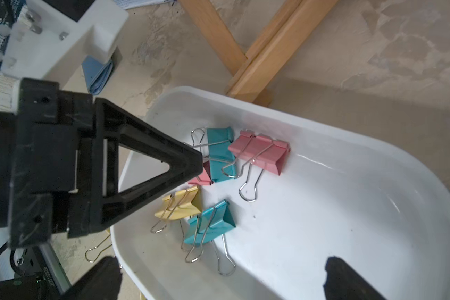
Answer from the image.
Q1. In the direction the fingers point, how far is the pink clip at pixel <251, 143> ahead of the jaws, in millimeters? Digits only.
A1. 136

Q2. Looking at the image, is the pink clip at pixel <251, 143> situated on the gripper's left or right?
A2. right

